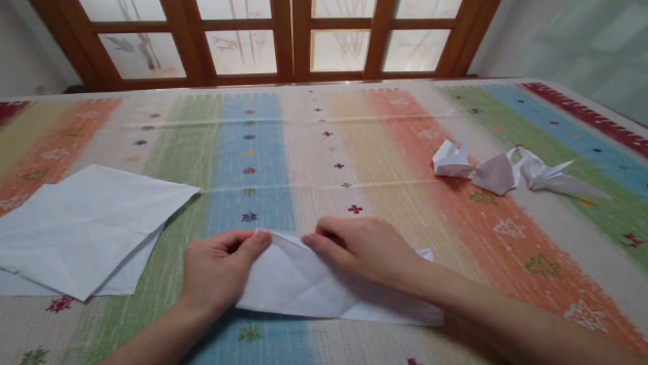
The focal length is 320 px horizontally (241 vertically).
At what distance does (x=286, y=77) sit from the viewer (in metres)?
2.203

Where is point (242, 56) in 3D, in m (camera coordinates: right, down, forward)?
(-0.526, -1.084, 2.027)

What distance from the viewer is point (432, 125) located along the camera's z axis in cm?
65.6

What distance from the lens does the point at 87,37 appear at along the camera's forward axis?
1787mm

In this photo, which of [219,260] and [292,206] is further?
[292,206]

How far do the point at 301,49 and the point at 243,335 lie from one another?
86.54 inches

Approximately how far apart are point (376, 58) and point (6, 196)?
2.195 m

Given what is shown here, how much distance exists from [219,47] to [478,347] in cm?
223.9

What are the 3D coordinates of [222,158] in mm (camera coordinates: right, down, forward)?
(-174, -55, 540)

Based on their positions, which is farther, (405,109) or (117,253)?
(405,109)

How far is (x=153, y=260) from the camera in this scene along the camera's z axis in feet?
1.241

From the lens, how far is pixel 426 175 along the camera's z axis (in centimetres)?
52.5

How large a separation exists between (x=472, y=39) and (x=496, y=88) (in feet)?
5.454

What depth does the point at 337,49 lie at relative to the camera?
6.873 ft

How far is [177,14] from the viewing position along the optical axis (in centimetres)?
170.0

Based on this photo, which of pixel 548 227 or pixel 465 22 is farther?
pixel 465 22

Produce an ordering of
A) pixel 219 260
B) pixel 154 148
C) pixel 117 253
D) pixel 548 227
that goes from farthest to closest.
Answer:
pixel 154 148 → pixel 548 227 → pixel 117 253 → pixel 219 260

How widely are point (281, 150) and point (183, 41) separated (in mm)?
1829

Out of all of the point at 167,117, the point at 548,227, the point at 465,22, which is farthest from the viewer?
the point at 465,22

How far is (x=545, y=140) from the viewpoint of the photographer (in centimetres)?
62.7

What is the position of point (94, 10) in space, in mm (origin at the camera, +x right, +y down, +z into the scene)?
(-1215, -1208, 1620)

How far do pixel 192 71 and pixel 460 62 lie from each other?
1832 mm

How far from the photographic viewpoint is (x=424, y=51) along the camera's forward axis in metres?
2.145
